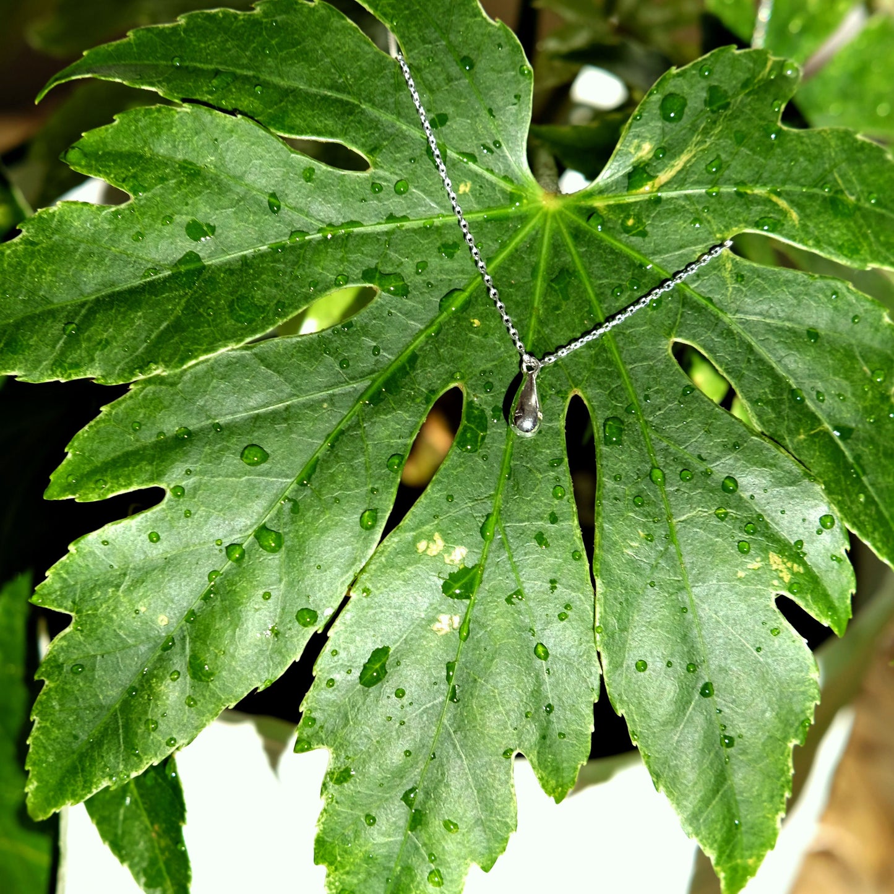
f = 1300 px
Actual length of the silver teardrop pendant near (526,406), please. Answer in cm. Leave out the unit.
1.5
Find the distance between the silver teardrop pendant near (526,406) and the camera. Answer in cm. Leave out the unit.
28.9
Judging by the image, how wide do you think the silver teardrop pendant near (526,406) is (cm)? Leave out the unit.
0.6
